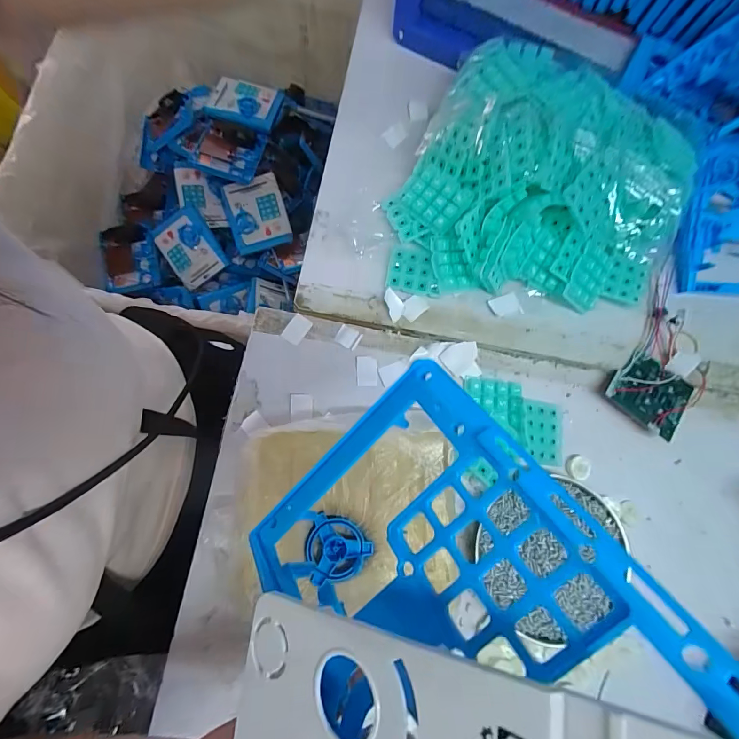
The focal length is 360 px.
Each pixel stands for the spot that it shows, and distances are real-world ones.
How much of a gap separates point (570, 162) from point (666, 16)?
11.71 inches

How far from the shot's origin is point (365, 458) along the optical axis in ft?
1.046

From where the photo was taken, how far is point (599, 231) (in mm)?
347

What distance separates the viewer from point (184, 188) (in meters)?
0.851

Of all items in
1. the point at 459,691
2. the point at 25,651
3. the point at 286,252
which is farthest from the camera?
the point at 286,252

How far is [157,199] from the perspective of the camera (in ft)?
3.000

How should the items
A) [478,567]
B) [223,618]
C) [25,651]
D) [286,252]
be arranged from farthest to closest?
1. [286,252]
2. [223,618]
3. [25,651]
4. [478,567]

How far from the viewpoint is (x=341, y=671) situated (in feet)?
0.417

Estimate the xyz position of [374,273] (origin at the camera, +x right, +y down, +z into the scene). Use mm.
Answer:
(5, -97, 367)

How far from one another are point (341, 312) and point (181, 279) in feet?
2.255

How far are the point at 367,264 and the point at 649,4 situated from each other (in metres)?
0.461

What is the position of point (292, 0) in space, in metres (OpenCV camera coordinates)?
(-0.169, -0.809, 0.796)

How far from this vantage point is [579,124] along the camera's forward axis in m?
0.326

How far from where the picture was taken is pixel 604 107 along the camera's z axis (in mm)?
336

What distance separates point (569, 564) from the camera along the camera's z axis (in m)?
0.104

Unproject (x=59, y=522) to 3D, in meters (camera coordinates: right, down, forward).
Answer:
(-0.176, 0.087, 0.206)

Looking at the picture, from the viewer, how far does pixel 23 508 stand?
189 mm

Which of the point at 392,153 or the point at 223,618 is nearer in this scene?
the point at 223,618

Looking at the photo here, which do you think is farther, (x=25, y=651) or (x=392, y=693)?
(x=25, y=651)

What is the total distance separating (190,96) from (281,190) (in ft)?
1.139

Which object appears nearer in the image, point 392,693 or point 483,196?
point 392,693

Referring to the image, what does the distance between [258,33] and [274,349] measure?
1.008m

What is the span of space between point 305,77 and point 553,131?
3.302 feet
